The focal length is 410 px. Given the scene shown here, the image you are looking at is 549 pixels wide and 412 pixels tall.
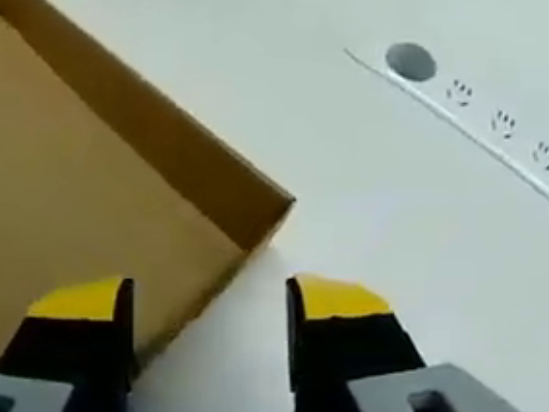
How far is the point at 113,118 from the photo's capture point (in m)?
0.224

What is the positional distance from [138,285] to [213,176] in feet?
0.216

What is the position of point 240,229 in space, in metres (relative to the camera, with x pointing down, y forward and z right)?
(0.012, 0.203, -0.016)

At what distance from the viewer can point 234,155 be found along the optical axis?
190mm

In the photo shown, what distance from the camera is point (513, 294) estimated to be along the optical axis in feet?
0.711

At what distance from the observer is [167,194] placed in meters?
0.211

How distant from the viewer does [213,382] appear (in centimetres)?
18.9

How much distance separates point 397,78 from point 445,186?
0.298ft

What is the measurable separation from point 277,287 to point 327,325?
12.2 cm

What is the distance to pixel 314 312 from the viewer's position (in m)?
0.098

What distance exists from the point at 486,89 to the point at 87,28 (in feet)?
1.081

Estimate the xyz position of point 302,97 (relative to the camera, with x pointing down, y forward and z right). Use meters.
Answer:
(-0.072, 0.267, 0.020)

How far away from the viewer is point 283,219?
0.184 metres

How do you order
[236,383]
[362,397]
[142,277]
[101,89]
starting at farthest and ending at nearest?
[101,89]
[236,383]
[142,277]
[362,397]

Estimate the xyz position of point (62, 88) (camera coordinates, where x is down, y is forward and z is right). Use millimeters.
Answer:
(-73, 231, -137)

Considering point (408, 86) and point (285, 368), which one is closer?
point (285, 368)

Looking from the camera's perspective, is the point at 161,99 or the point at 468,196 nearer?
the point at 161,99

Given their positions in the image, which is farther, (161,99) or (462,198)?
(462,198)

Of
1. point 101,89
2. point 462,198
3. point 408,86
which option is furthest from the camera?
point 408,86

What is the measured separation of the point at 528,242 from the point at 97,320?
252 mm

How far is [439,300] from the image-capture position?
0.703 ft

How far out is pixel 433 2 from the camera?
328 mm

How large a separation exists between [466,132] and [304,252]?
147 mm
